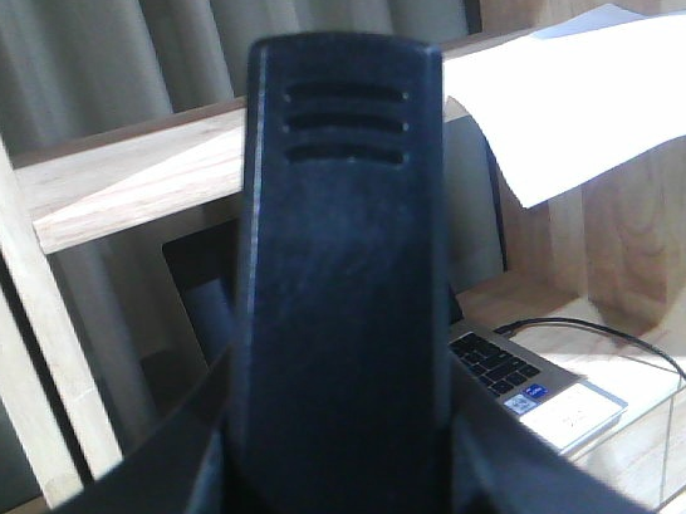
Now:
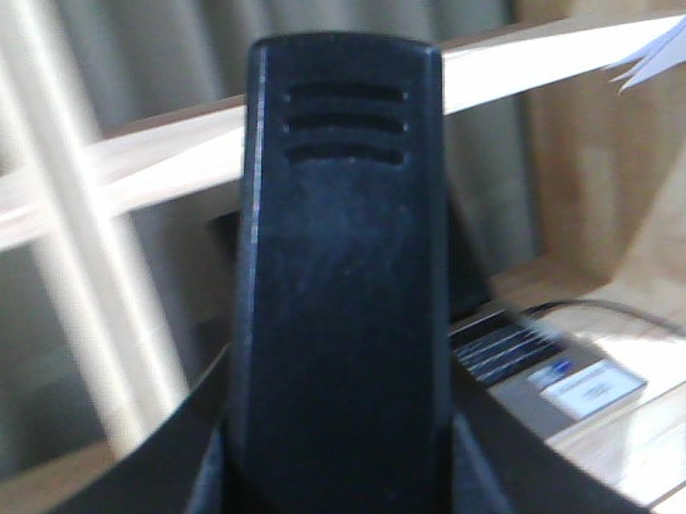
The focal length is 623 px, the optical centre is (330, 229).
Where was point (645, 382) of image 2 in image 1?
[624, 405]
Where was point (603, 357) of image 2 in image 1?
[579, 379]
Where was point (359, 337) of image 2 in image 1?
moved
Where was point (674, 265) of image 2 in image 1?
[644, 280]
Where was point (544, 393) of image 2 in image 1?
[523, 420]
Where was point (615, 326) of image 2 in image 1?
[586, 345]
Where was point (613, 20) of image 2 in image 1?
[584, 30]
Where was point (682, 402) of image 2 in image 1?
[661, 422]
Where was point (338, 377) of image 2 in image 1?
moved
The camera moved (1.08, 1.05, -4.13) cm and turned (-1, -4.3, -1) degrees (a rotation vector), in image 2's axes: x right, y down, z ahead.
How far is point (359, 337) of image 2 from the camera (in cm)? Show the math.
Match in image 1: it moved, so can't triangulate
Estimated depth ≈ 9.1 cm
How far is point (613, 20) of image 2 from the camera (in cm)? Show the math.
Match in image 1: (584, 30)
Lens distortion: small
Corrected for the turn = (584, 30) rotated by (1, 4.3, 1) degrees = (646, 16)
Parallax in x = 646 - 613 = 33 px
Pixels from centre = 646 - 330 = 316 px
Depth = (focal length × move right - pixels from centre × move ahead) / parallax = (623 × 1.08 - 316 × (-4.13)) / 33 = (672.84 - (-1305.08)) / 33 = 1977.92 / 33 = 59.9 cm
